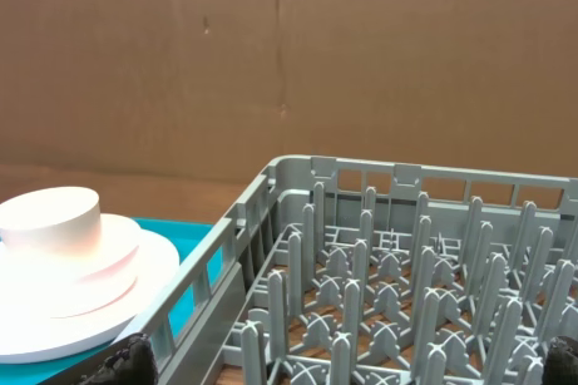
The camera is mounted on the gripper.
- Which way should the end effector shift to line up with the dish rack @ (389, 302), left or right? Answer in a sentence.
- The answer is right.
- How far is it, along the gripper's heading, from the fingertips to the dish rack, in centimeters? Answer in a sentence.
- The dish rack is 22.4 centimetres ahead.
